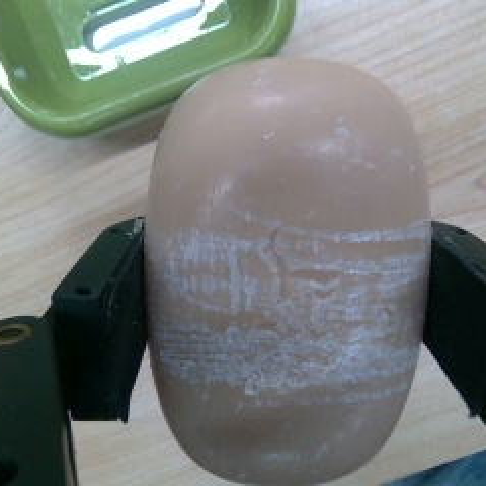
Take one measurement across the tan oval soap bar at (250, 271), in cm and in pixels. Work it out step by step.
Real span ≈ 4.9 cm
Endpoints: (146, 271), (428, 271)
Span in pixels = 428 - 146 = 282 px
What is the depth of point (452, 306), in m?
0.077
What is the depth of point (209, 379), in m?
0.075
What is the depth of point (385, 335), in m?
0.073
